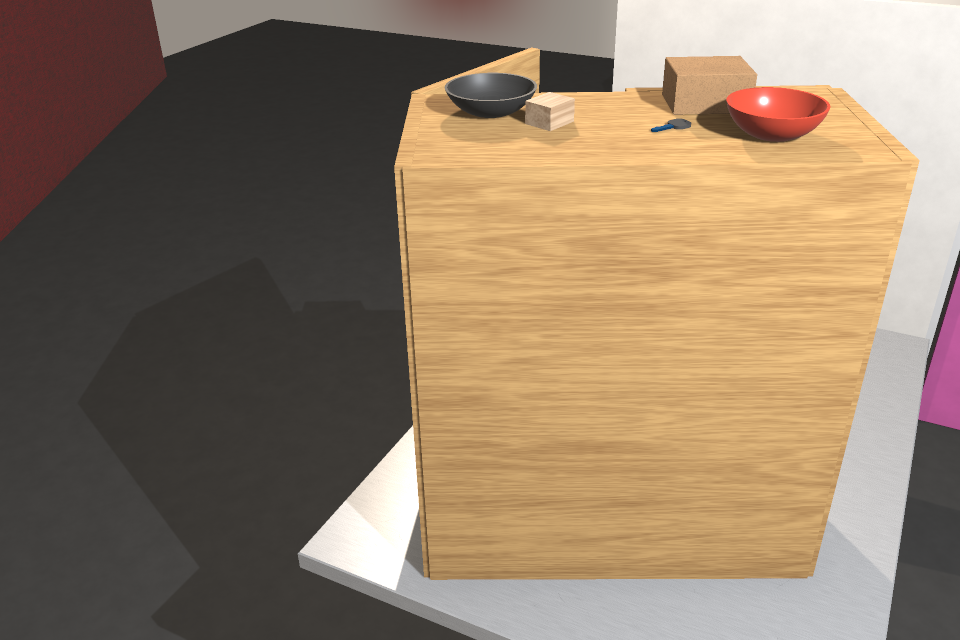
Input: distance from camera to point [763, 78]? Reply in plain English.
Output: Somewhere near 182.0 cm.
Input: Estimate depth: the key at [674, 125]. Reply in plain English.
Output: Approximately 93.4 cm.
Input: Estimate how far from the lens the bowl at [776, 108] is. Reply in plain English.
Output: Maybe 94.1 cm.
